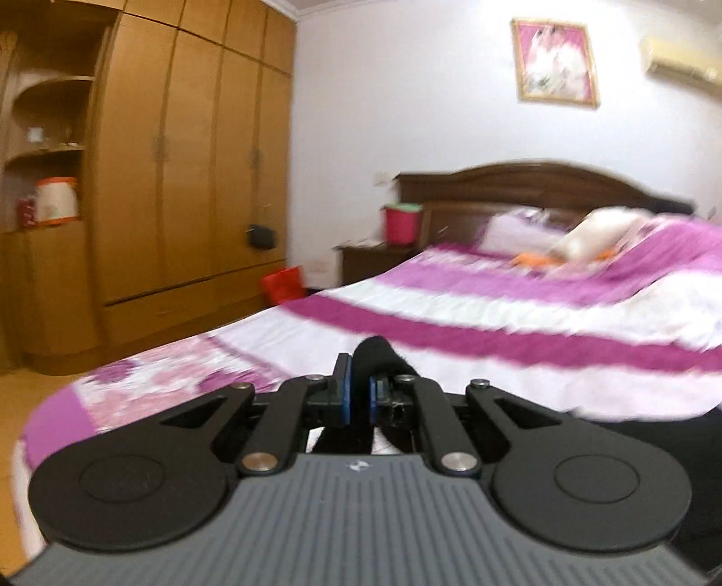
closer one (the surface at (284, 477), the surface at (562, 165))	the surface at (284, 477)
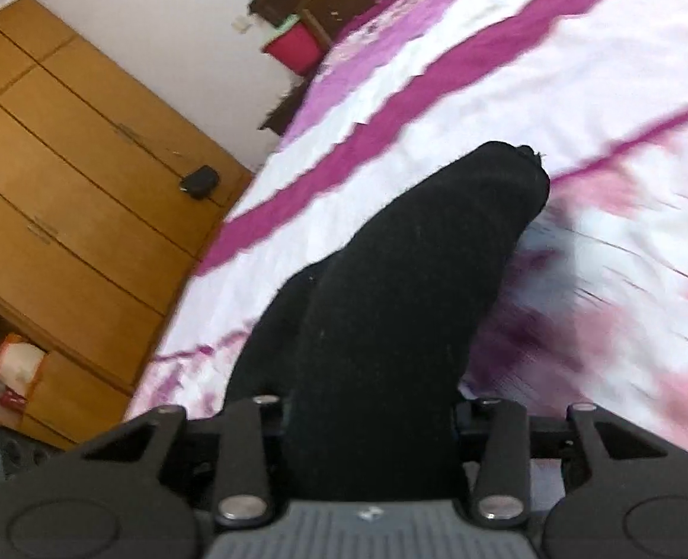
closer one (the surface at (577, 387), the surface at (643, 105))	the surface at (577, 387)
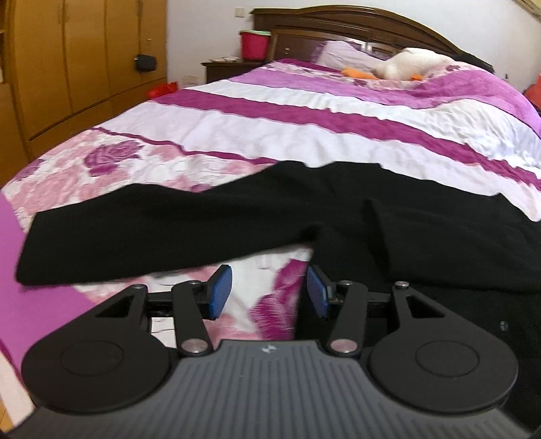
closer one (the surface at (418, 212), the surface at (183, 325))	the surface at (183, 325)
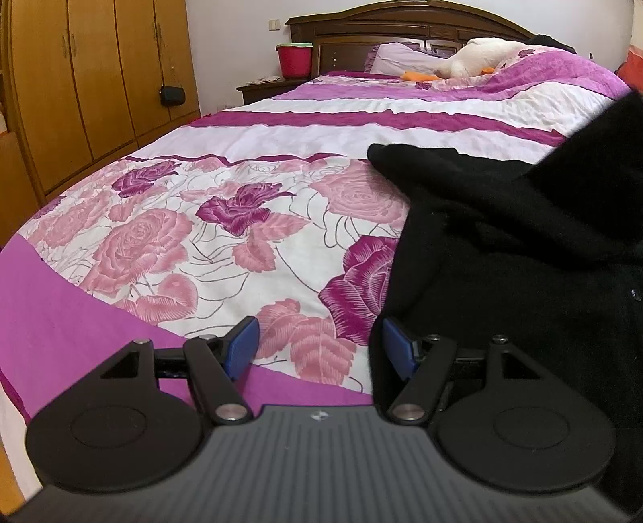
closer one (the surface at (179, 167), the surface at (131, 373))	the surface at (131, 373)
